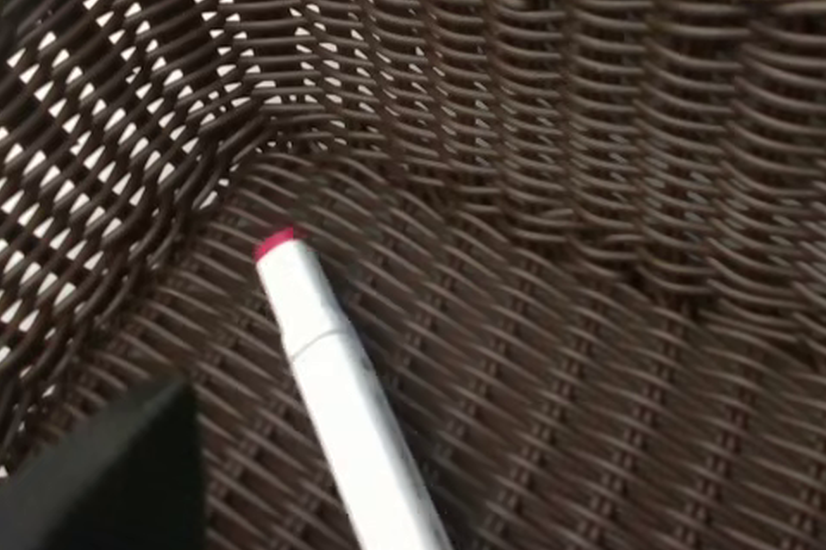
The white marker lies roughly 20.6 centimeters from the fingertips.
